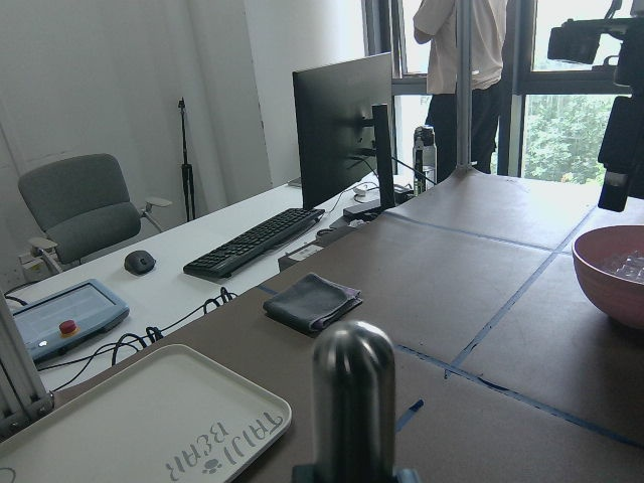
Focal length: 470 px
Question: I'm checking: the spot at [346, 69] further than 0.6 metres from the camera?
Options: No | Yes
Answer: Yes

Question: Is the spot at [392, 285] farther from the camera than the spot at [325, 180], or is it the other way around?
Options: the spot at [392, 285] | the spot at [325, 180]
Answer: the spot at [325, 180]

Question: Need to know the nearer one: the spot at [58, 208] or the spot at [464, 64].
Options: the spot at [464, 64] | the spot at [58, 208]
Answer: the spot at [464, 64]

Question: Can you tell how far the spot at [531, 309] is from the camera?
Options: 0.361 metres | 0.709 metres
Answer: 0.709 metres

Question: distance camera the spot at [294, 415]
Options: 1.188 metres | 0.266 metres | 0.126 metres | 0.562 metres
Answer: 0.562 metres

